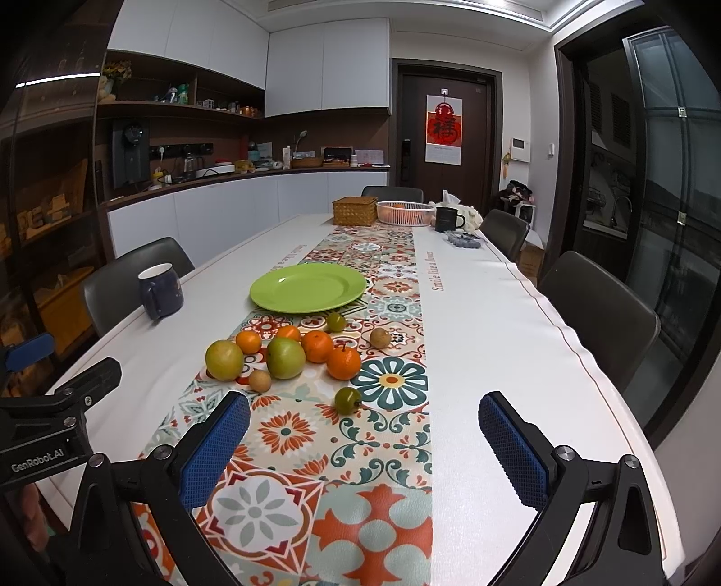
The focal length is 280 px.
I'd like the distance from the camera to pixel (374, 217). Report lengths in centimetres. about 114.5 centimetres
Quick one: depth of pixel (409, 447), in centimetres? about 23.8 centimetres
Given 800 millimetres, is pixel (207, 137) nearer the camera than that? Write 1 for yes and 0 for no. 0
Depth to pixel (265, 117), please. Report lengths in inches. about 70.5 inches
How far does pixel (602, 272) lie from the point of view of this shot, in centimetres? about 42.1 centimetres
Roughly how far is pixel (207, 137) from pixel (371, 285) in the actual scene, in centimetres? about 201.7 centimetres
